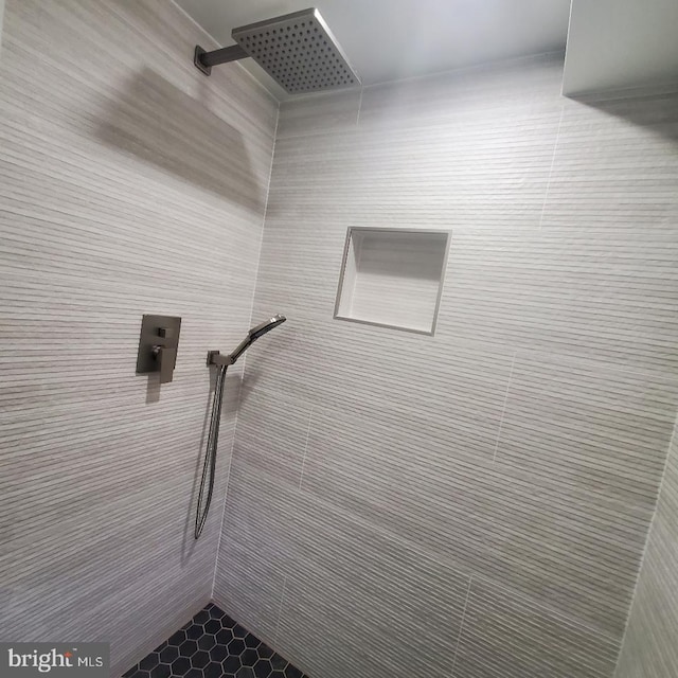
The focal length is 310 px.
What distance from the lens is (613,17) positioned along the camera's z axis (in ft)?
1.92

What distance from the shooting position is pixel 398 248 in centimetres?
105

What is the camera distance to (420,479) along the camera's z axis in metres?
0.93

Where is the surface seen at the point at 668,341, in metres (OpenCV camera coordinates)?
(0.73, 0.01, 0.69)

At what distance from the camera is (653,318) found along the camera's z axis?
2.29ft

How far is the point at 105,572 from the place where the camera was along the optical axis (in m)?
0.93

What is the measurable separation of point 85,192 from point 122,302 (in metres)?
0.28

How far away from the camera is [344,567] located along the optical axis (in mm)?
1028

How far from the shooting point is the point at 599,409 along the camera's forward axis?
2.42 ft

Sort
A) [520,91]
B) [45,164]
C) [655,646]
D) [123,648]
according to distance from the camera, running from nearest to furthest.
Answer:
[655,646] → [45,164] → [520,91] → [123,648]

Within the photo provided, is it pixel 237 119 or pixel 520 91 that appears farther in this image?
pixel 237 119

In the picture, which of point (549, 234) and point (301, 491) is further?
point (301, 491)

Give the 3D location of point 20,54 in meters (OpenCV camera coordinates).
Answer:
(-0.64, -0.57, 0.63)

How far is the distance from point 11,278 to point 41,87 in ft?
1.34

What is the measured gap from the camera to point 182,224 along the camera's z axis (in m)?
0.98

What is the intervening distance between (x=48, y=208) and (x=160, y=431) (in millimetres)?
684

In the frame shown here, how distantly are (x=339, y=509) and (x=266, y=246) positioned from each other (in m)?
1.00

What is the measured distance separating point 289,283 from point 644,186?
100 cm

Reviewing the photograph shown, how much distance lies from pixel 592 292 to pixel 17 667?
1.65m

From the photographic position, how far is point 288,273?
1178 millimetres

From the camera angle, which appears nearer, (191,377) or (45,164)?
(45,164)

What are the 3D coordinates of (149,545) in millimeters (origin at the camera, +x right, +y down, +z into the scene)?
(-634, 691, 1048)

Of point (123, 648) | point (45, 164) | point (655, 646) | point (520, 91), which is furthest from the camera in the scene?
point (123, 648)
